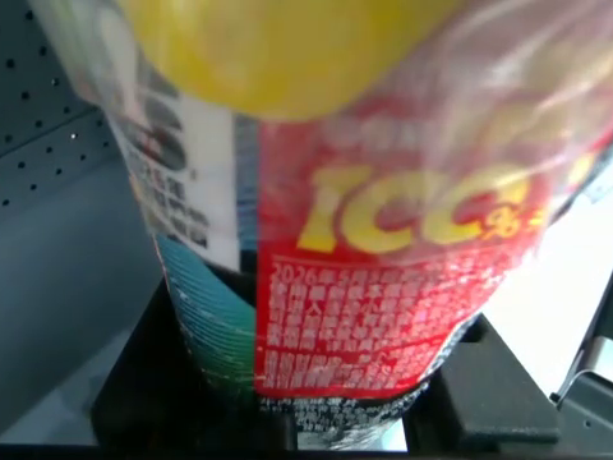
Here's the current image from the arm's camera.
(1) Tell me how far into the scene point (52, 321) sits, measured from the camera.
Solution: 26.7 centimeters
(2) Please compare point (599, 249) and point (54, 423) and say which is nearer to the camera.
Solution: Point (54, 423)
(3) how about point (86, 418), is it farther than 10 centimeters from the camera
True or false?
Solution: True
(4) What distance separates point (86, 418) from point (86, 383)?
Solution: 2.1 centimeters
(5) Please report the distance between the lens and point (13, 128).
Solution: 29.3 centimeters
